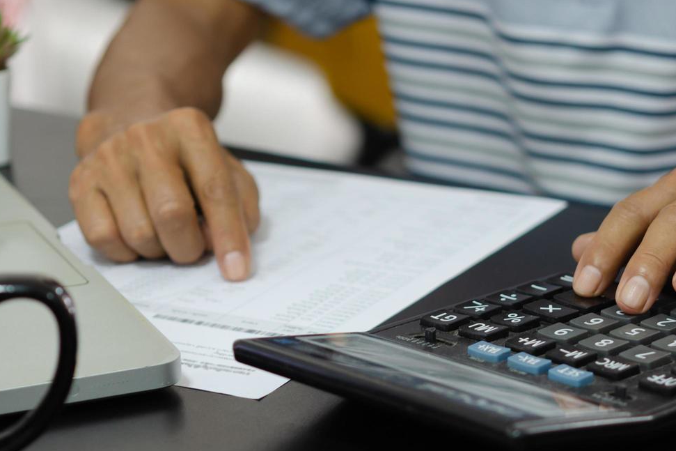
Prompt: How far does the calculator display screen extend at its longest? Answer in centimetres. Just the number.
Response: 12.6

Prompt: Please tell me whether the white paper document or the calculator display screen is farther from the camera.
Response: white paper document

